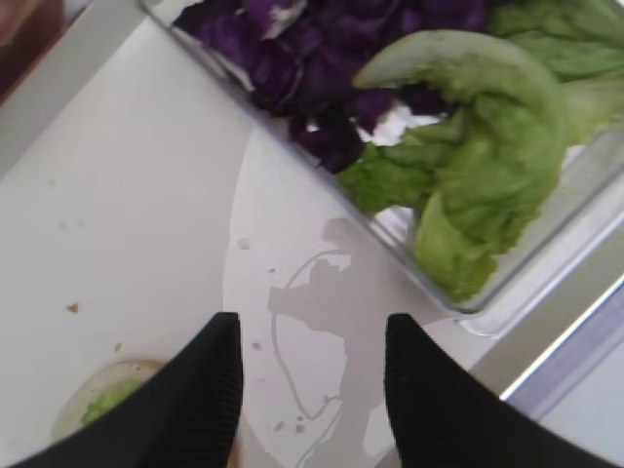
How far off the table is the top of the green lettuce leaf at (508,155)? 3.8 centimeters
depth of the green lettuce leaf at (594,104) 19.1 centimeters
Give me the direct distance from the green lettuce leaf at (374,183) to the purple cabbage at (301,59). 6.4 centimeters
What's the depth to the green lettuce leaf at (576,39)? 19.3 centimeters
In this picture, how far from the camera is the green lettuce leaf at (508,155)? 19.1 centimeters
